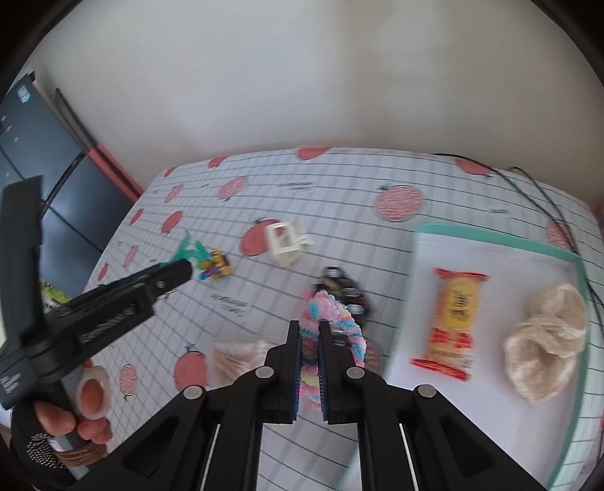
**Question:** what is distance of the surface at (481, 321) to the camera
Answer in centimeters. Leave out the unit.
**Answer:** 17.5

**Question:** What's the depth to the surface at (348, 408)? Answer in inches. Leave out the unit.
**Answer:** 2.4

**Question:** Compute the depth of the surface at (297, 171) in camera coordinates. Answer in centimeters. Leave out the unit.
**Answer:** 39.1

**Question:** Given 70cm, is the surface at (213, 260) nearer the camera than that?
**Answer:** Yes.

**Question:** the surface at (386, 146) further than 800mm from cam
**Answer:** No.

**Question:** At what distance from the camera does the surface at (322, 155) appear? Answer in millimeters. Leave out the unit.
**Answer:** 390

